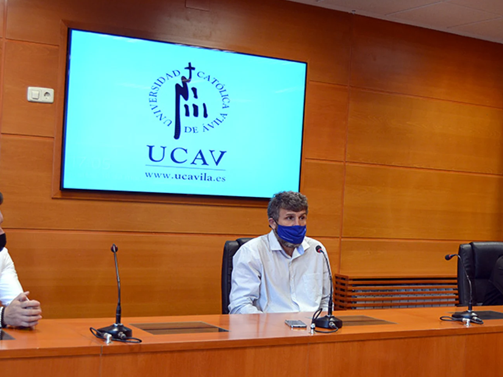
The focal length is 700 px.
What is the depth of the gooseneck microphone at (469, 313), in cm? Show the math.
Edges: (445, 255), (467, 326)
Real span parallel to the image plane: about 33.4 cm
Apparent span = sqrt((467 - 445)^2 + (326 - 255)^2) = 74 px
Distance from the camera = focal length * real span / apparent span = 700 * 33.4 / 74 = 315.9 cm
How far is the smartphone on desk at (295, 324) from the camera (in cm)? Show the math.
Edges: (285, 324), (306, 324)
Real span parallel to the image plane: about 8.5 cm
Apparent span = 306 - 285 = 21 px
Distance from the camera = focal length * real span / apparent span = 700 * 8.5 / 21 = 283.3 cm
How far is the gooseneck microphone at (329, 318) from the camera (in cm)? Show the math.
Edges: (322, 247), (319, 332)
Real span parallel to the image plane: about 33.1 cm
Apparent span = sqrt((322 - 319)^2 + (332 - 247)^2) = 85 px
Distance from the camera = focal length * real span / apparent span = 700 * 33.1 / 85 = 272.6 cm
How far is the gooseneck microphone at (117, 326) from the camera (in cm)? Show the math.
Edges: (112, 243), (138, 343)
Real span parallel to the image plane: about 33.4 cm
Apparent span = sqrt((138 - 112)^2 + (343 - 243)^2) = 103 px
Distance from the camera = focal length * real span / apparent span = 700 * 33.4 / 103 = 227.0 cm
